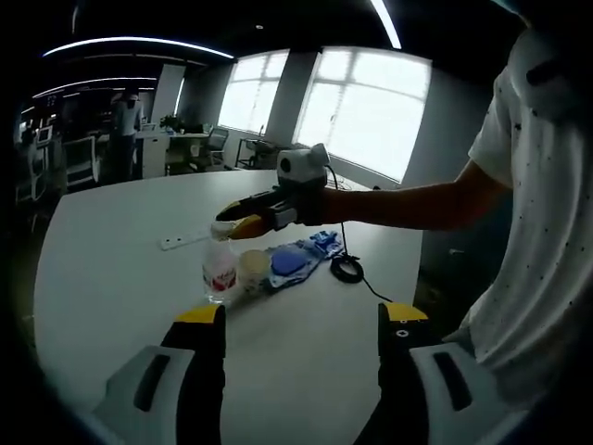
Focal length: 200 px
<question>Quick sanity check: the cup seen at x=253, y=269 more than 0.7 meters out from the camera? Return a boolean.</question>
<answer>false</answer>
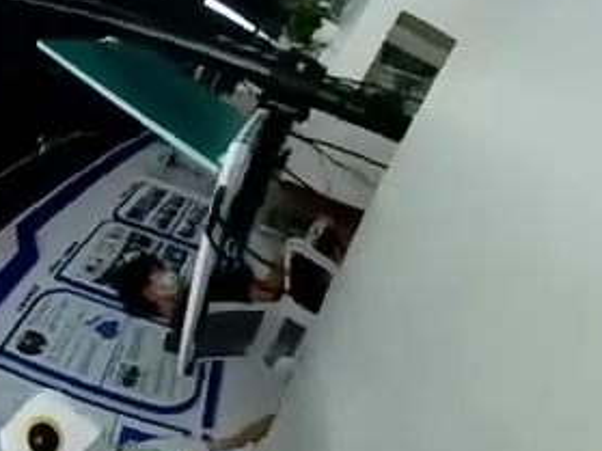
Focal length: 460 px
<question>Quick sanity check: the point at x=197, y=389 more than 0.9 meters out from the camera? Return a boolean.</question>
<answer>true</answer>
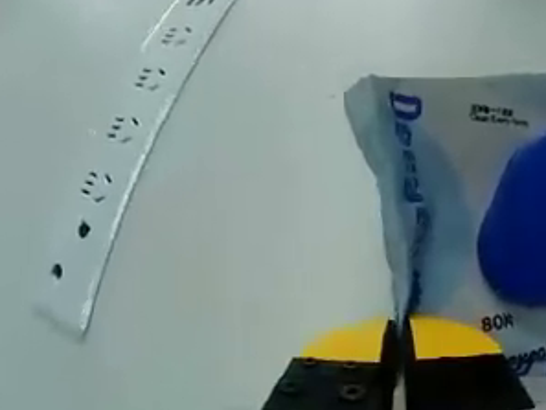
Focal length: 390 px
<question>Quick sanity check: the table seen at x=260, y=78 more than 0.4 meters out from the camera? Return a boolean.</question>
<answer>false</answer>
